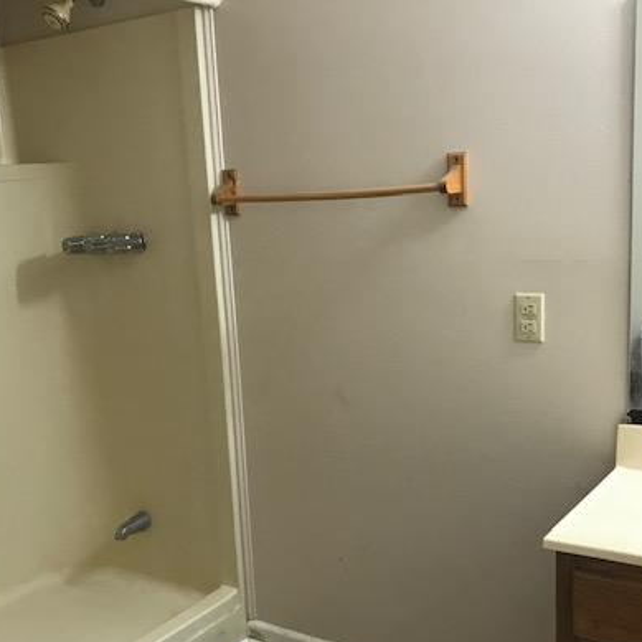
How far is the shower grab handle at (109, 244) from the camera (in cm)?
264.6
